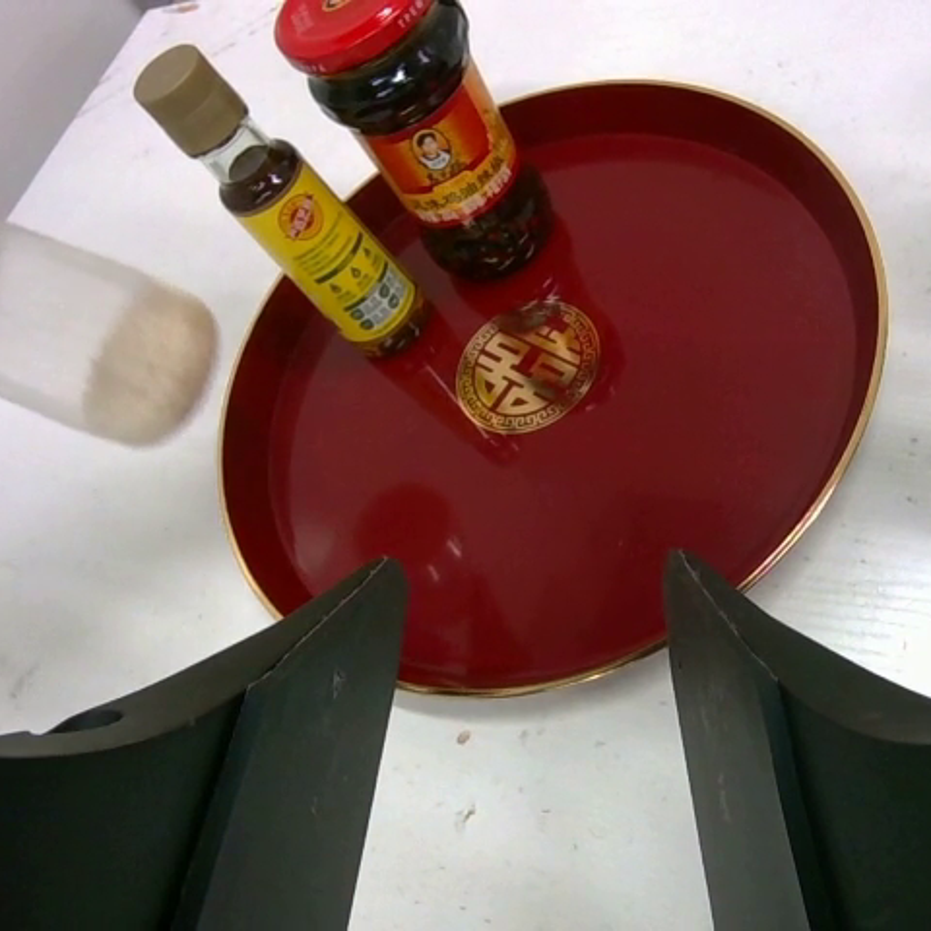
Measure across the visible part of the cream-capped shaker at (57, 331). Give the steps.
Physical span: about 5.5 cm
Endpoints: (29, 410), (87, 253)
Apparent span = sqrt((87 - 29)^2 + (410 - 253)^2) = 167 px
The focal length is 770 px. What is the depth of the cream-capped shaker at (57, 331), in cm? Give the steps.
Depth = focal length * physical span / apparent span = 770 * 5.5 / 167 = 25.4 cm
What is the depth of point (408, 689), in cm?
27.8
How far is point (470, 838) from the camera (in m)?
0.272
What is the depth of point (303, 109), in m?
0.509
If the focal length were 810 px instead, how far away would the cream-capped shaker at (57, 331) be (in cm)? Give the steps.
Depth = focal length * physical span / apparent span = 810 * 5.5 / 167 = 26.7 cm
